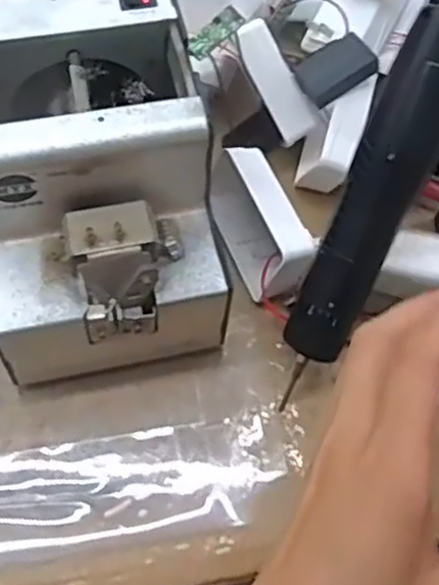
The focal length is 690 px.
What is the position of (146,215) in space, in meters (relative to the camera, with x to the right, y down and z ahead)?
(-0.038, -0.041, 0.354)

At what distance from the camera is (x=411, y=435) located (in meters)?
0.256

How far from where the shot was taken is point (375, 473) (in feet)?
0.838

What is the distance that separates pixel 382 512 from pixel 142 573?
18.0cm

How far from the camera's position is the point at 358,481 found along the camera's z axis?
25.7cm

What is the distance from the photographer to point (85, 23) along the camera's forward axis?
35.8 cm

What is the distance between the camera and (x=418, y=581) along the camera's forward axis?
0.827ft

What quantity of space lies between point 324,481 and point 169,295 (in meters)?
0.128

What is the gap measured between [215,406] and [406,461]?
18.0 centimetres

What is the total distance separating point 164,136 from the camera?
330mm

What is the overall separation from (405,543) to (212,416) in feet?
0.590

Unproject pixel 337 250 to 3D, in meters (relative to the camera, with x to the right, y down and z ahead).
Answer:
(0.062, -0.024, 0.369)

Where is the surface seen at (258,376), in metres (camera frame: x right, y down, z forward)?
(0.023, 0.047, 0.430)

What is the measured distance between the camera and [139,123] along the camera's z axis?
12.87 inches

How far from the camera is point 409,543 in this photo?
0.252m

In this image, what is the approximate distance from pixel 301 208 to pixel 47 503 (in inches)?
9.69

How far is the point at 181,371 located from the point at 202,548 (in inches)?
3.76

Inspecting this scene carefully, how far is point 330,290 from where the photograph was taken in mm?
375
